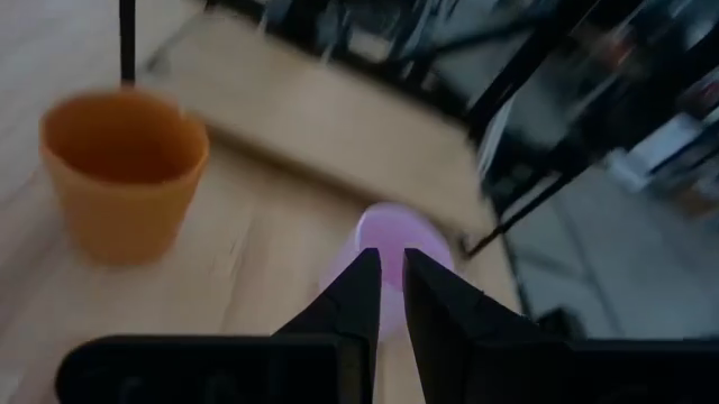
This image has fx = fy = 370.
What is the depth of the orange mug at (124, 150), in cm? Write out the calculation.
True size: about 12.1 cm
Opposite edges: (124, 89), (124, 263)
Apparent size = 263 - 89 = 174 px
Distance = focal length * true size / apparent size = 370 * 12.1 / 174 = 25.7 cm
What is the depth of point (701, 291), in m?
3.02
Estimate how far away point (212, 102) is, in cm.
35.4
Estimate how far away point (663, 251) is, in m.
3.18
